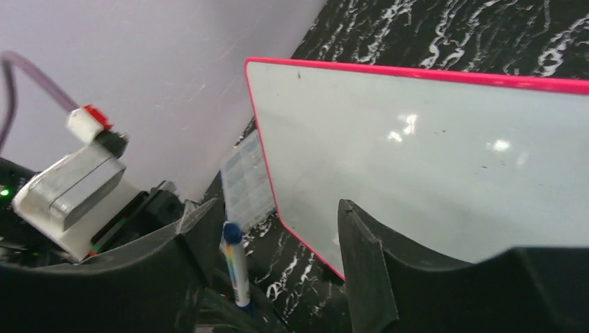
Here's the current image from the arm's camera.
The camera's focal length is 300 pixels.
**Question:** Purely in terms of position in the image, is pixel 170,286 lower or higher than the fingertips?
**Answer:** Lower.

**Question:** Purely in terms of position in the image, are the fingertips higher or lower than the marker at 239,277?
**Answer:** Higher.

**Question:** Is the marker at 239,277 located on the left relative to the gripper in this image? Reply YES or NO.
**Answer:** YES.

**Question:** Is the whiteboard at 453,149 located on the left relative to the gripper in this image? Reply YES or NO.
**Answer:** NO.

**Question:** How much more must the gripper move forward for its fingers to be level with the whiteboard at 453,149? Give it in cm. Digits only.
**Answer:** 5.2

